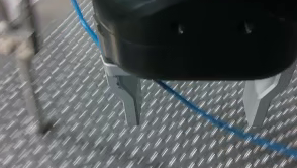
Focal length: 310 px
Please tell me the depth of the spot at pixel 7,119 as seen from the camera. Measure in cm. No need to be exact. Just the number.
33

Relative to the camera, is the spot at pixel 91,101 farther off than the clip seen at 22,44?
yes

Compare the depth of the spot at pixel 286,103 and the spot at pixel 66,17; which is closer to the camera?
spot at pixel 286,103

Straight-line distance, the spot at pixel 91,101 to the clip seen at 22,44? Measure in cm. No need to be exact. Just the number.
13

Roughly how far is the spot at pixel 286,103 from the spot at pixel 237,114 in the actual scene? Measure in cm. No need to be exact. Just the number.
8

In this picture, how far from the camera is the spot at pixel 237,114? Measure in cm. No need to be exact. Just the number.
38

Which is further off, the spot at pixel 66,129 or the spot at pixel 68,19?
spot at pixel 68,19

